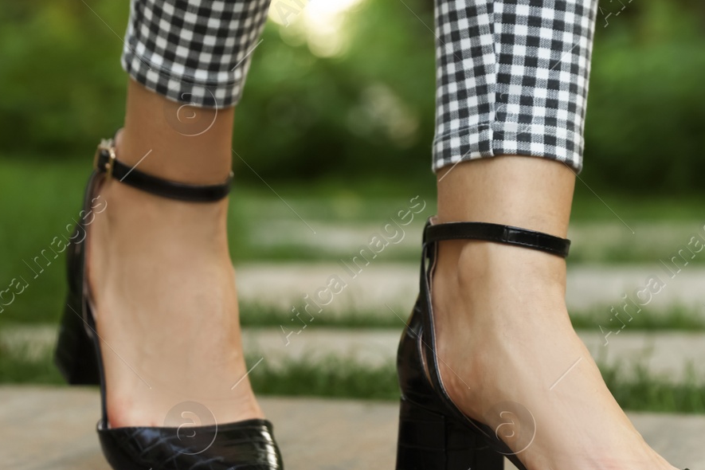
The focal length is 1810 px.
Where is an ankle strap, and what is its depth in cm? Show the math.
Location: (496, 235)
Endpoints: (425, 228), (570, 244)
Span in the image = √((570 − 425)² + (244 − 228)²) = 146 px
Actual span ≈ 7.4 cm
Distance = focal length × actual span ÷ span in the image = 1810 × 7.4 ÷ 146 = 91.7 cm
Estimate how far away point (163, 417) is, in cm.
101.5
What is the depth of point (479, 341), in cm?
91.8
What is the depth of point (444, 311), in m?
0.946
